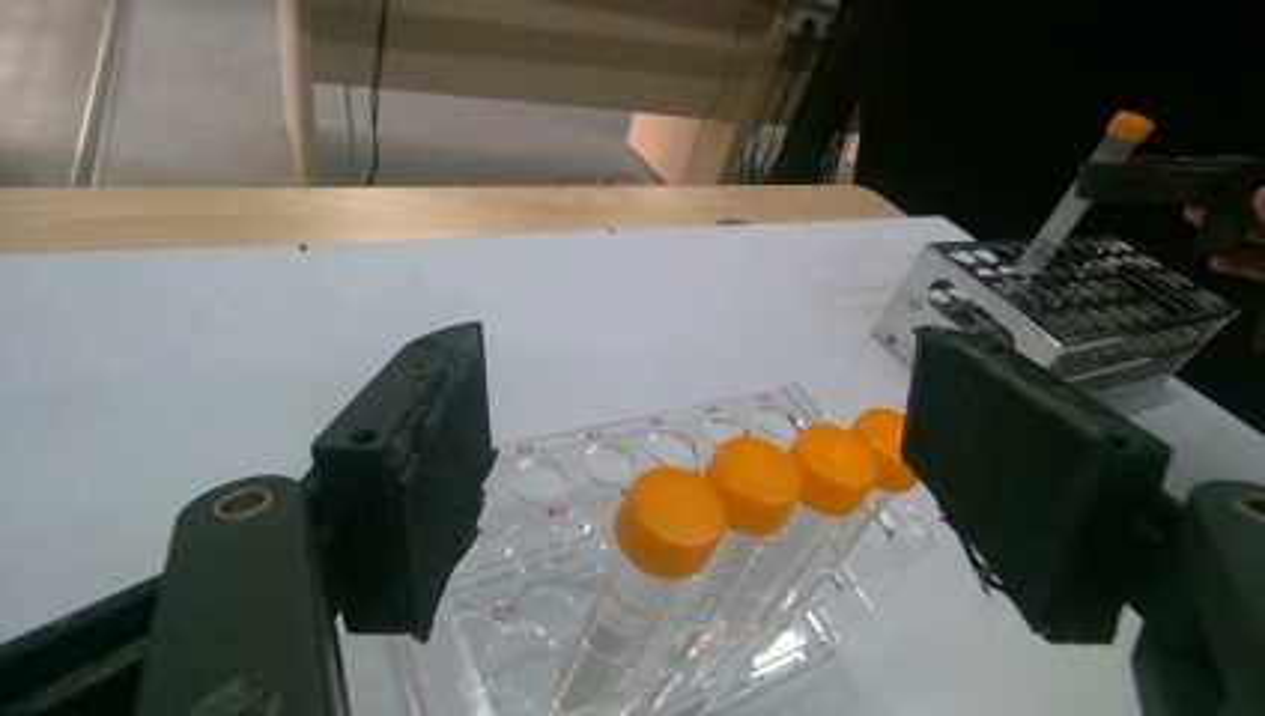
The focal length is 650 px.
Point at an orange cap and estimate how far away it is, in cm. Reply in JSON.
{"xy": [669, 514], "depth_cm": 12.7}
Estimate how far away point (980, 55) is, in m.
1.195
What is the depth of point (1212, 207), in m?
0.344
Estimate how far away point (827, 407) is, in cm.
37.1
